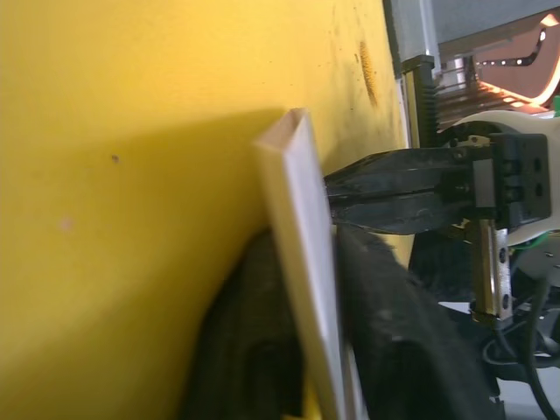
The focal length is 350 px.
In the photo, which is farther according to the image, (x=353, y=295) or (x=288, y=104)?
(x=288, y=104)

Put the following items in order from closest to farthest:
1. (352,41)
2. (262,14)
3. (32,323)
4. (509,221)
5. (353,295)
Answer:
(32,323) → (353,295) → (262,14) → (509,221) → (352,41)

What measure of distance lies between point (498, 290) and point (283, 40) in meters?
0.13

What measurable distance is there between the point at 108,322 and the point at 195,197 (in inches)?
1.02

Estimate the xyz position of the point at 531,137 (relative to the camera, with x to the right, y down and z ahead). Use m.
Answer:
(0.097, -0.029, 0.131)

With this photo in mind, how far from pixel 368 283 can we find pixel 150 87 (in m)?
0.05

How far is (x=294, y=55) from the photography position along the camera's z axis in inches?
4.32

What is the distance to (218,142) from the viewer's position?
7.3 centimetres

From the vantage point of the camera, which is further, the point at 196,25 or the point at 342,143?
the point at 342,143

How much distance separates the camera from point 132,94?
0.187 ft

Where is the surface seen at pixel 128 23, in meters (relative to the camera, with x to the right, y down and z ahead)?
(-0.025, -0.032, 0.057)

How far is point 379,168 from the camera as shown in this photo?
0.12 meters

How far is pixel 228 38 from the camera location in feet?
0.26

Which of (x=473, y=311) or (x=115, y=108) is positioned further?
(x=473, y=311)

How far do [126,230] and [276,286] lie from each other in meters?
0.03

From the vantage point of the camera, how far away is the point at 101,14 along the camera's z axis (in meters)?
0.05

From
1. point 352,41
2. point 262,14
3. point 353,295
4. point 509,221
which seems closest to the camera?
point 353,295

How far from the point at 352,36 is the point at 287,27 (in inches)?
3.87

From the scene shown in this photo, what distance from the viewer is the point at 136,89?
0.189 ft

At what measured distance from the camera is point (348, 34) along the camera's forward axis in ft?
0.60

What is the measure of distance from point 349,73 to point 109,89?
14.7cm

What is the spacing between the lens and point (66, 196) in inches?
1.85

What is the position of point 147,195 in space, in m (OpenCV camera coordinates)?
(-0.022, -0.003, 0.058)
